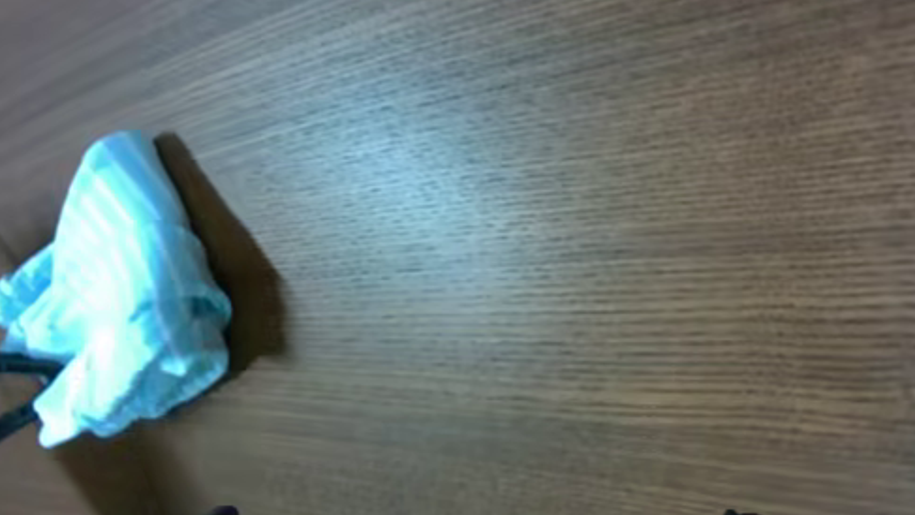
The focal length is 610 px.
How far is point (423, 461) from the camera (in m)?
0.23
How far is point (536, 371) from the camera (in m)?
0.20
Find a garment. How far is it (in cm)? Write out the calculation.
Pixel: (111, 307)
Edge pixels: (60, 217), (155, 415)
Size in the image = sqrt((155 - 60)**2 + (415 - 217)**2) = 220 px
Physical size ~ 9.9 cm
Distance = focal length * physical size / size in the image = 610 * 9.9 / 220 = 27.4 cm
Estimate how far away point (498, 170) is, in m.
0.20
